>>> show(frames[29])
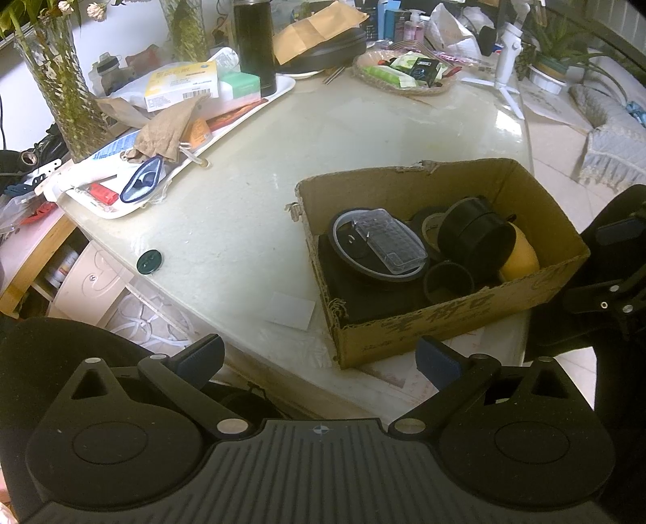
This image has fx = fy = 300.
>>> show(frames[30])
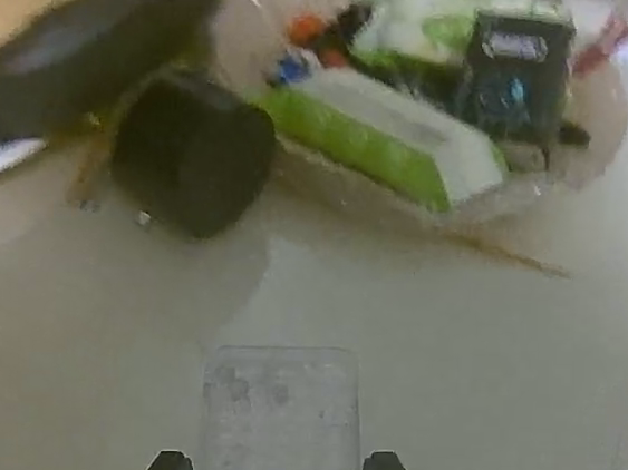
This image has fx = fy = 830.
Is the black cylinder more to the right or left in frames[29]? right
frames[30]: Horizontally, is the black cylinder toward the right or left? left
